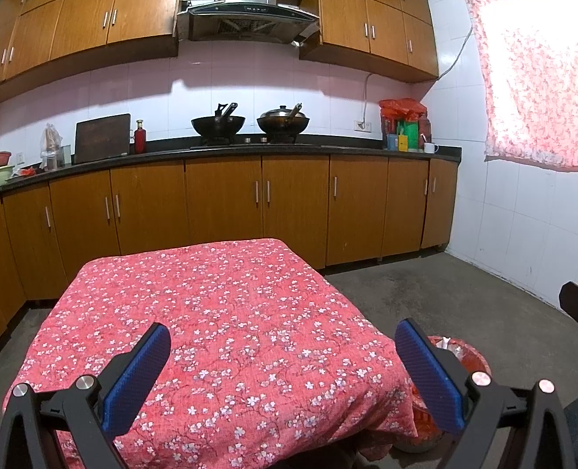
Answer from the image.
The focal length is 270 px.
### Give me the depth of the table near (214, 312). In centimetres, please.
41.4 cm

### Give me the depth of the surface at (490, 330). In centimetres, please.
101.5 cm

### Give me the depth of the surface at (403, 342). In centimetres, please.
10.5 cm

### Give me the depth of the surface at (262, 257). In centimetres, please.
63.8 cm

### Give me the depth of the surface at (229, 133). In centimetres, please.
146.5 cm

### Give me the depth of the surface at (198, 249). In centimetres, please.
67.2 cm

